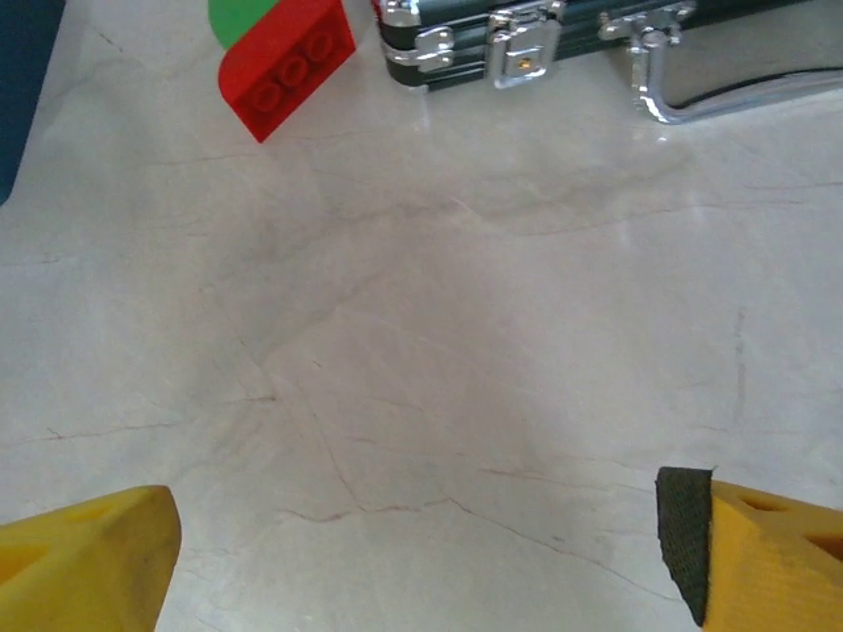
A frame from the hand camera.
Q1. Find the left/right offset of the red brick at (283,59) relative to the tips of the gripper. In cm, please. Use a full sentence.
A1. The lateral offset of the red brick at (283,59) from the gripper fingertips is 5.6 centimeters left.

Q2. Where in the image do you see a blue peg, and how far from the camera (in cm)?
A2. No blue peg in view, so I can't say.

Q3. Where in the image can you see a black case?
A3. (448,26)

